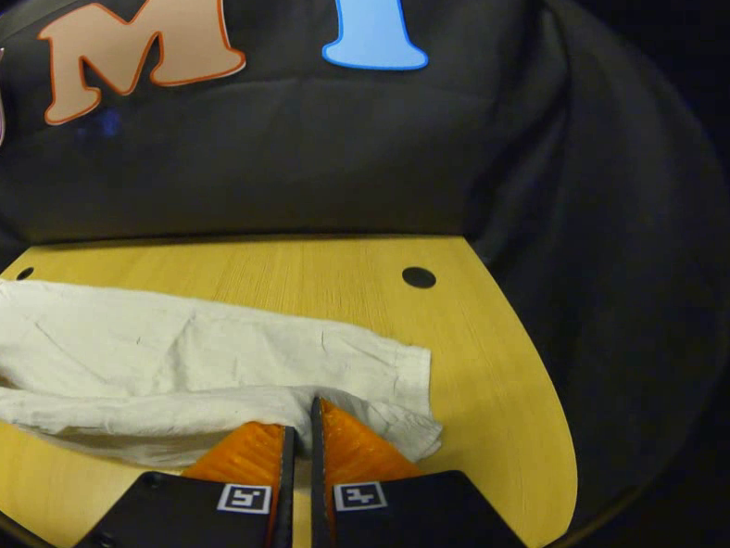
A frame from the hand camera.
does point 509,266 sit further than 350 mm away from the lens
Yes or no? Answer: yes
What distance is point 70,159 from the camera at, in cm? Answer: 29 cm
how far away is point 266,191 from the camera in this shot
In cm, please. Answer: 45 cm
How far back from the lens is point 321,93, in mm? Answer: 366 mm
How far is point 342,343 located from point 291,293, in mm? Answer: 132 mm
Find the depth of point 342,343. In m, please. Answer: 0.33 m
